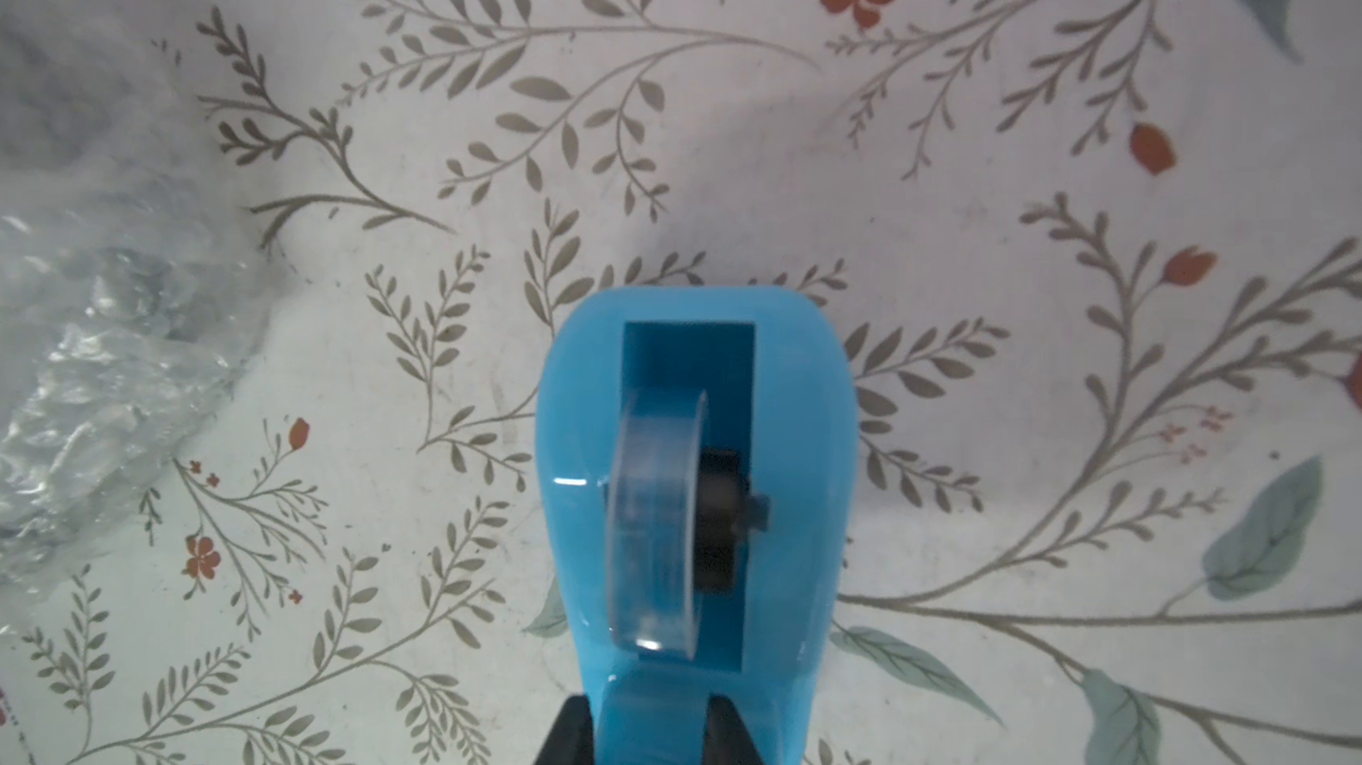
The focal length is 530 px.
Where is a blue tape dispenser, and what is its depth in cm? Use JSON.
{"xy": [697, 421], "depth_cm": 8.3}
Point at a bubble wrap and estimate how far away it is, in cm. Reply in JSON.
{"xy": [87, 289], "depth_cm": 10.2}
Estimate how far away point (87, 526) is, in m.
0.136
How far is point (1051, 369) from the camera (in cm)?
11.4
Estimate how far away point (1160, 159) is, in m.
0.106
